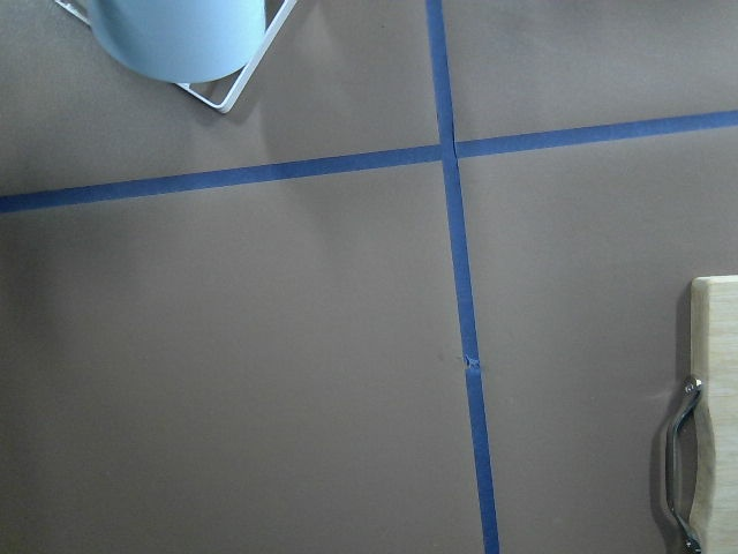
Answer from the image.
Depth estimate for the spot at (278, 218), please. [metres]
Maybe 0.328 m.
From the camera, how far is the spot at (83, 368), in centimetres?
Somewhere near 33.1 cm.
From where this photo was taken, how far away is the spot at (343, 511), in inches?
Approximately 13.5 in.
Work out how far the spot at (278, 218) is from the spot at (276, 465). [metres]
My estimate is 0.155 m.
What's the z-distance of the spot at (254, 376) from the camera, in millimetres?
Maybe 335 mm.
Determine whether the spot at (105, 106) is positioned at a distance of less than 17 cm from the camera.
No.
